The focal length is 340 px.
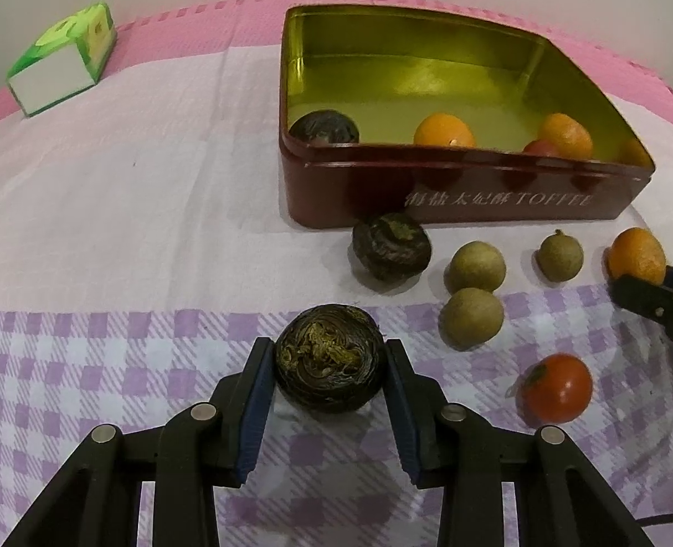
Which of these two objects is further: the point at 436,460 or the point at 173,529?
the point at 436,460

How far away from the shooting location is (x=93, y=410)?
11.5 cm

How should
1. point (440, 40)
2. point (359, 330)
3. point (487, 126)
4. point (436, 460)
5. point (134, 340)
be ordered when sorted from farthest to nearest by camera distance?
point (440, 40) > point (487, 126) > point (134, 340) > point (359, 330) > point (436, 460)

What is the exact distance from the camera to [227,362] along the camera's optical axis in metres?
0.13

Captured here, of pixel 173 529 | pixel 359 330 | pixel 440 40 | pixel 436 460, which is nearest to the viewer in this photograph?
pixel 173 529

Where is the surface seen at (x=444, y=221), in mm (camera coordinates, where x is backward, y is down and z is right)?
(-166, -26, 55)

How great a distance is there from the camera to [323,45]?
0.753ft

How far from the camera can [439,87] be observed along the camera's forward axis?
0.745ft

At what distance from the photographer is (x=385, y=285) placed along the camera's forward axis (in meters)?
0.15

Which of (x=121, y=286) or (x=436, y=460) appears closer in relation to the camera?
(x=436, y=460)

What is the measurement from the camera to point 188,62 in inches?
9.43

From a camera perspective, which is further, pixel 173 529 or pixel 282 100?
pixel 282 100

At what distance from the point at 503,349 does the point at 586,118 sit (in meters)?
0.21

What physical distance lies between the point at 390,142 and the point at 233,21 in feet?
0.83

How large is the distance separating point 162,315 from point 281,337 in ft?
0.21

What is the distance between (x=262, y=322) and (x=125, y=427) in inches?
3.09

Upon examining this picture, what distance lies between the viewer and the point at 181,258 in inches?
5.97

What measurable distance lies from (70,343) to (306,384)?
4.82 inches

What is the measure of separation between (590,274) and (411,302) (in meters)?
0.12

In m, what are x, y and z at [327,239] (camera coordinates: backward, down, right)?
(-0.160, -0.016, -0.004)

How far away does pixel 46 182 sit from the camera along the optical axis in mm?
173

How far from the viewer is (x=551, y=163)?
0.427 ft

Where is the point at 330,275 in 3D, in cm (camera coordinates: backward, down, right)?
(-15.2, 0.1, -0.3)
